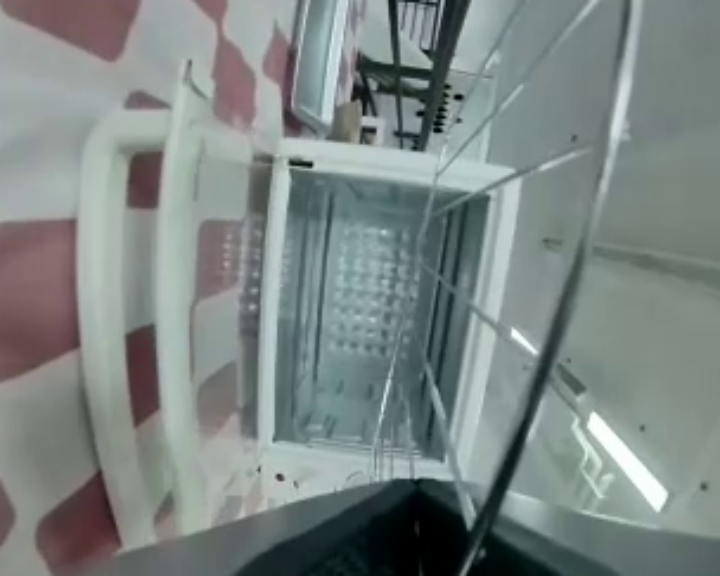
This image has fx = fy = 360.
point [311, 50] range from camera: 0.5 m
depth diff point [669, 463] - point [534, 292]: -3.7 m
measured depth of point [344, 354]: 0.6 m
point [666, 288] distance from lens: 2.6 m
